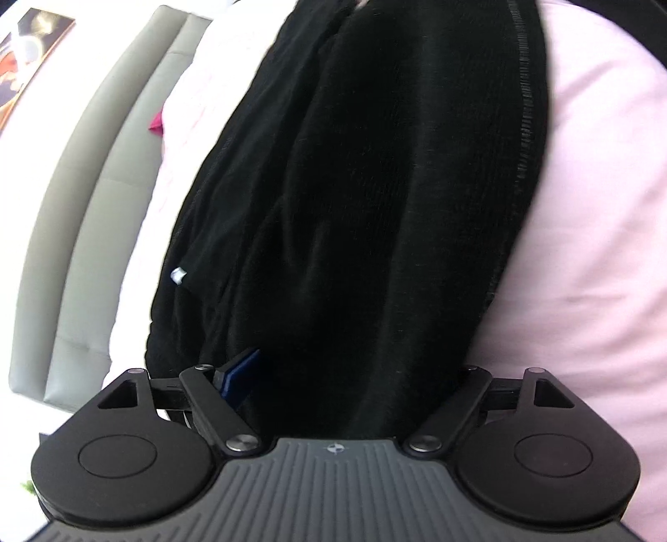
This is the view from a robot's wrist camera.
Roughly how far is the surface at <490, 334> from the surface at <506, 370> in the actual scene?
1.7 cm
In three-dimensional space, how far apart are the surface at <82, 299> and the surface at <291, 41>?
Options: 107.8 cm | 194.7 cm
107.8 cm
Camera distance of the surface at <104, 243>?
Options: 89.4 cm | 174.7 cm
89.4 cm
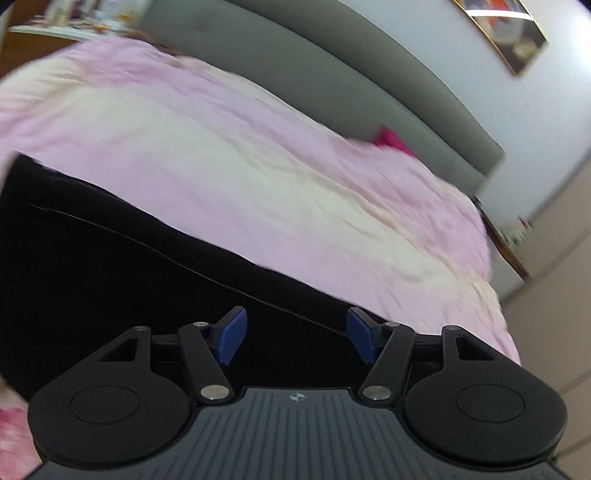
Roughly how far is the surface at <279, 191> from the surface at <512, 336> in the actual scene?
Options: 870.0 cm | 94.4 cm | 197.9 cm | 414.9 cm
197.9 cm
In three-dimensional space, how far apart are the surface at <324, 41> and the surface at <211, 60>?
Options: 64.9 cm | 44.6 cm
44.6 cm
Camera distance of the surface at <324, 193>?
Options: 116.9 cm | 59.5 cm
59.5 cm
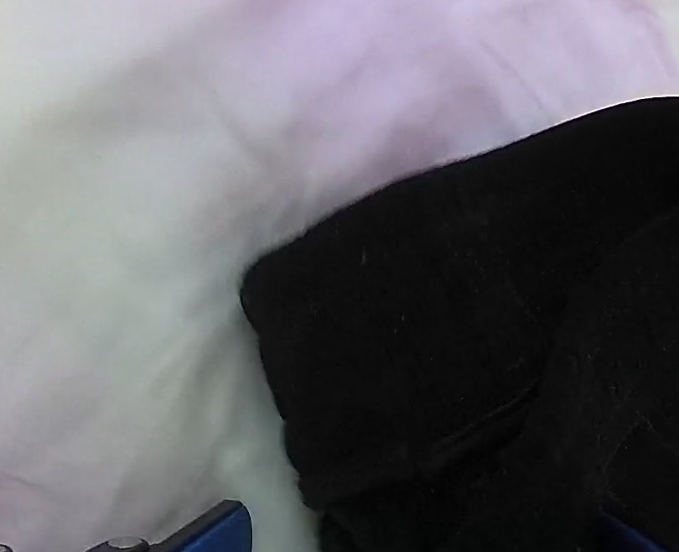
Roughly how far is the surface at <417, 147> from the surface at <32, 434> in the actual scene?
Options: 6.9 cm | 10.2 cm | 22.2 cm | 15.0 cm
15.0 cm
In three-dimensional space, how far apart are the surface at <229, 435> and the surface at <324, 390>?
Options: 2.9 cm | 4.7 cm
2.9 cm
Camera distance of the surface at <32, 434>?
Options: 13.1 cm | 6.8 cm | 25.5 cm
13.1 cm
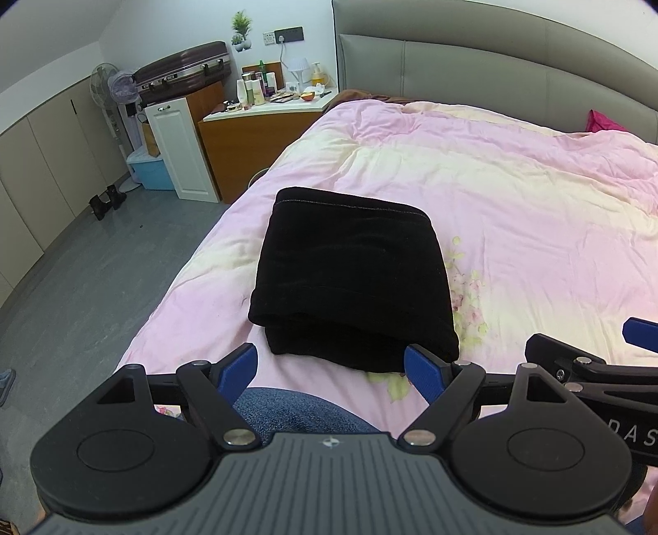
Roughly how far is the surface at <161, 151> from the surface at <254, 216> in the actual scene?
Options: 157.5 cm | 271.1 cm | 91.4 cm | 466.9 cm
157.5 cm
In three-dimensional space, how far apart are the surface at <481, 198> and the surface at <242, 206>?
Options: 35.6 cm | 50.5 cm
50.5 cm
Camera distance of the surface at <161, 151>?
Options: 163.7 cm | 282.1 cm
163.7 cm
